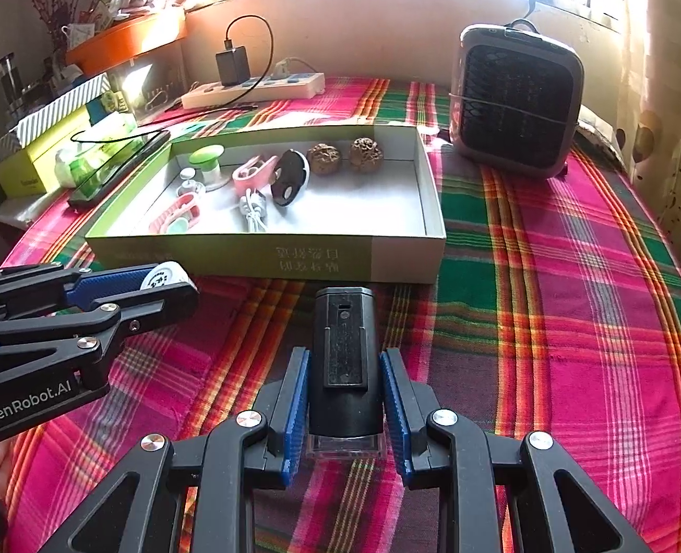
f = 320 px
Operator: Find the distance between the surface at x=506, y=159 and the camera.
A. 5 inches B. 1 inch C. 3 inches D. 10 inches
Robot: D
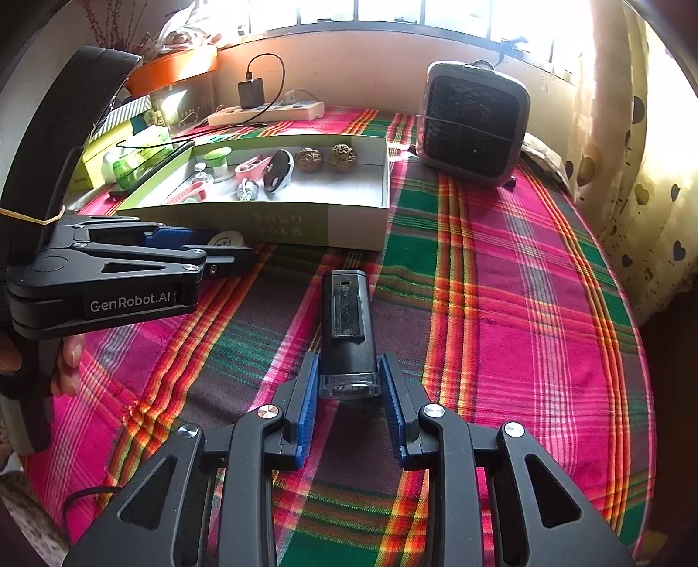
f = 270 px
Operator: Find the distance between the surface at x=559, y=167 and the camera.
A. 22 inches B. 41 inches C. 11 inches
Robot: C
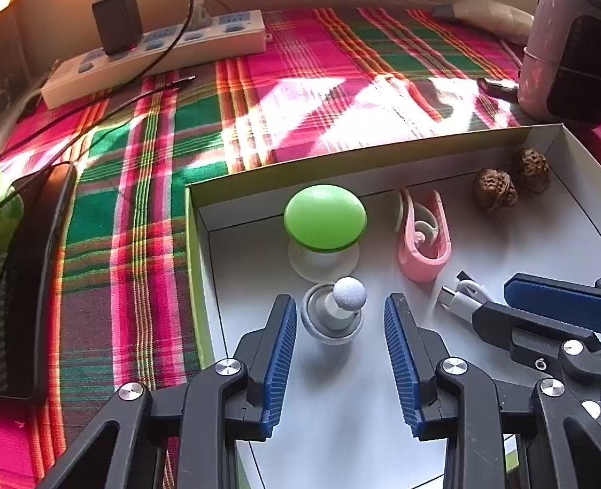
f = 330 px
Operator: Find the distance between the surface at x=341, y=2 and the camera.
A. 21 inches B. 46 inches C. 15 inches D. 31 inches
Robot: C
